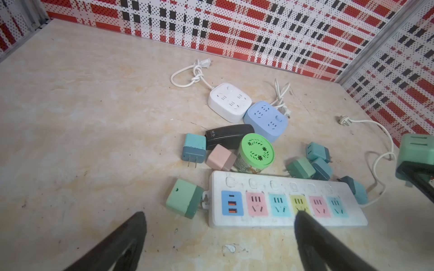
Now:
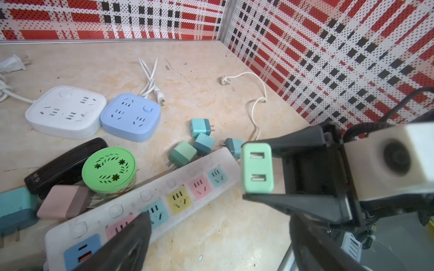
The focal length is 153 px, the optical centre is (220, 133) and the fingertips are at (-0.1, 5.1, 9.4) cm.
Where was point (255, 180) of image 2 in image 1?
out of view
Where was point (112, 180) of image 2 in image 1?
[257, 158]
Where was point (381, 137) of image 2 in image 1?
out of view
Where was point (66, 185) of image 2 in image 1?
[224, 147]
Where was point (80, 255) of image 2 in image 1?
[229, 200]
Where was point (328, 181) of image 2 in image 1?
out of view
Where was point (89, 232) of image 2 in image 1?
[236, 188]
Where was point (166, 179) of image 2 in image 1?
[290, 181]
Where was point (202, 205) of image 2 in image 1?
[320, 225]
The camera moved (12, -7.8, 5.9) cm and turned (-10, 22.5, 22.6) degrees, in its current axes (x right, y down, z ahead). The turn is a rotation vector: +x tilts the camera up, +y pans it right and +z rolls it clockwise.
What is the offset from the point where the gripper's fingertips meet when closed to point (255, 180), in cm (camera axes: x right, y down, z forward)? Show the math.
Match in image 1: out of view, so can't triangulate
Depth ≈ 12.8 cm
Right of the camera ≈ 2.9 cm
Down from the camera ≈ 3.7 cm
From the fingertips = (right, down, depth) − fingertips = (2.9, 3.7, 12.8) − (-0.1, 5.1, 9.4) = (3.0, -1.4, 3.4) cm
Would closing now pinch that exact spot? no
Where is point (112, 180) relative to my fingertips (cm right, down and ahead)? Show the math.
Match in image 1: (257, 158)
Lens distortion: small
Without the rotation = (257, 158) rotated by (10, -22.5, -22.6) degrees = (199, 127)
Disparity in x = 199 − 112 = 87 px
Pixels from centre = 199 − 220 = -21 px
Depth = (focal length × move right − pixels from centre × move ahead) ÷ disparity = (153 × 12 − (-21) × 5.9) ÷ 87 = (1836 − (-123.9)) ÷ 87 = 1959.9 ÷ 87 = 22.5 cm
Right of the camera ≈ -16.0 cm
Down from the camera ≈ 6.5 cm
From the fingertips = (right, down, depth) − fingertips = (-16.0, 6.5, 22.5) − (-0.1, 5.1, 9.4) = (-15.9, 1.4, 13.1) cm
Would closing now pinch that exact spot? no
